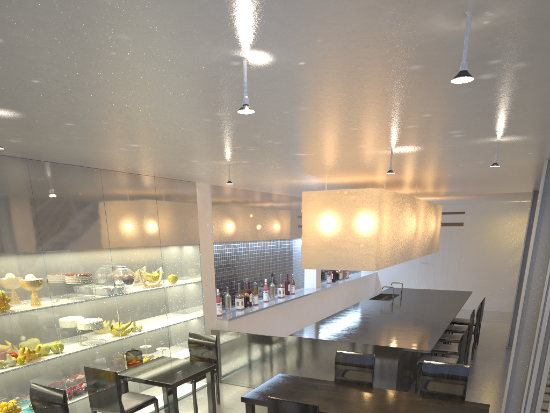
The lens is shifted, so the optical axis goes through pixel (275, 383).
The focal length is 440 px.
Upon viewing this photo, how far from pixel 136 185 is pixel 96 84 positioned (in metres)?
1.41

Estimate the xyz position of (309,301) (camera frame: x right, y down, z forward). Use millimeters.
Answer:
(312, -753, 4040)

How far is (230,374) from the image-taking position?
2914 mm

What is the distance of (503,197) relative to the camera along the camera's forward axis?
407cm

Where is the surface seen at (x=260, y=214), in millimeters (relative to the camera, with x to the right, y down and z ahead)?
(-104, -1232, 3215)

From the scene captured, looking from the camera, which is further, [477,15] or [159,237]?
[159,237]

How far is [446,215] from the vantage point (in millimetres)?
5348

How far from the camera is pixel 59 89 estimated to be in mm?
855

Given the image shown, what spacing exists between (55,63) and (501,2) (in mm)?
665

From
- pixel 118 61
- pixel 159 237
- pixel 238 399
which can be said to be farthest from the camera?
pixel 238 399

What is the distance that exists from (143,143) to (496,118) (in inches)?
40.0

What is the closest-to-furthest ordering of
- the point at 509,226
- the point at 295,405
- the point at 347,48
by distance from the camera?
the point at 347,48 → the point at 295,405 → the point at 509,226

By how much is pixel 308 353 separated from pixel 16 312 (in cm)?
150

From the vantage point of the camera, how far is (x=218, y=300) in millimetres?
2950

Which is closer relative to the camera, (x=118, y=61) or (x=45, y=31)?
(x=45, y=31)

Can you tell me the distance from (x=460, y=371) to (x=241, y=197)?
190 centimetres

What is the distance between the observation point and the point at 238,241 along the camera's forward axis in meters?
3.01

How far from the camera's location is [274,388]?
1.91m

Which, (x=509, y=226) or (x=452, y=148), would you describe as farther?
(x=509, y=226)

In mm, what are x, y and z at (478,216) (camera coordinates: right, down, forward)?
(2393, -1968, 5202)

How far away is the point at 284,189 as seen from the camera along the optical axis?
299 cm

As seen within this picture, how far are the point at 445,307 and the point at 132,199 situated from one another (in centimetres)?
249

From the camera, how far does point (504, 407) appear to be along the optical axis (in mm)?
2129
